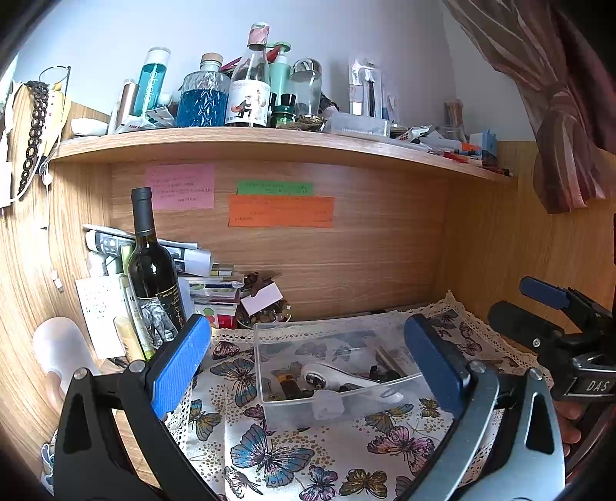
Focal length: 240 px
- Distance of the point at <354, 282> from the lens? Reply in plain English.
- The camera's distance to the point at <354, 282> comes out to 21.1 inches.
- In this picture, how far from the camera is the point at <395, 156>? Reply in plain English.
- Looking through the camera, the point at <395, 156> is about 9.7 inches away.
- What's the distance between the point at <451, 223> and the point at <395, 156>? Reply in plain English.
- The point at <451, 223> and the point at <395, 156> are 15.0 inches apart.
